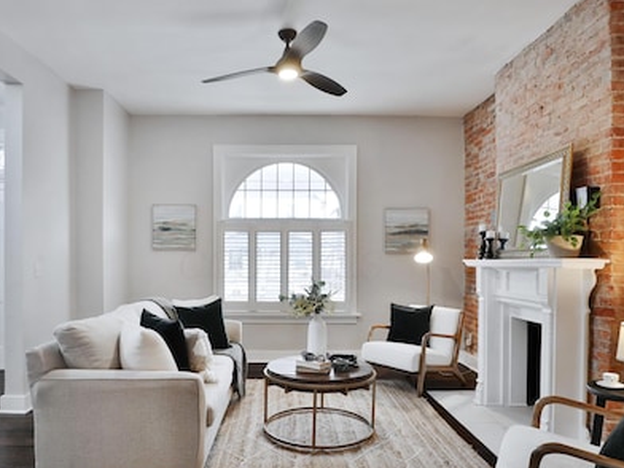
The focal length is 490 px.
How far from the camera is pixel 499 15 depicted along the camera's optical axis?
12.4ft

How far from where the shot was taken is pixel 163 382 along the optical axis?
8.17 ft

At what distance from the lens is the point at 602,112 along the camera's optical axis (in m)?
3.34

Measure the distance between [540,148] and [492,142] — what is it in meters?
1.54

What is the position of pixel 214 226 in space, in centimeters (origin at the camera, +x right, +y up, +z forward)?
(-124, 8, 610)

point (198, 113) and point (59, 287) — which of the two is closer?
point (59, 287)

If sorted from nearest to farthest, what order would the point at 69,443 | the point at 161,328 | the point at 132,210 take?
1. the point at 69,443
2. the point at 161,328
3. the point at 132,210

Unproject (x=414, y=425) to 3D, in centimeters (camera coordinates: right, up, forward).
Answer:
(79, -150, 379)

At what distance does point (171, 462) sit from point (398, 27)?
3.43 meters

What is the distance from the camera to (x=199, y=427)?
252 centimetres

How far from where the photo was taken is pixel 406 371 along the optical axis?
467cm

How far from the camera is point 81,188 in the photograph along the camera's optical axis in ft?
16.5

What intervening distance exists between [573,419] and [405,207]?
3.36m

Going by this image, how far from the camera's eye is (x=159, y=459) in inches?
97.5

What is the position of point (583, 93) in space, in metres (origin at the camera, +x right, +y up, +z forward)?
(1.84, 0.95, 3.56)

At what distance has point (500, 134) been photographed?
4.75 m

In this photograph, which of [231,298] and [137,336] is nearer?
[137,336]

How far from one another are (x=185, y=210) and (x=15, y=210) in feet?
7.45

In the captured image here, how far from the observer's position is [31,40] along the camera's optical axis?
3959 mm

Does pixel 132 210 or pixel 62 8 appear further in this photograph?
pixel 132 210

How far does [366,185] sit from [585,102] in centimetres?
298

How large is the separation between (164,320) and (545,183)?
299cm

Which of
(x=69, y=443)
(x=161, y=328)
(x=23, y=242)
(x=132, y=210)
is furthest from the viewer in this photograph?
(x=132, y=210)
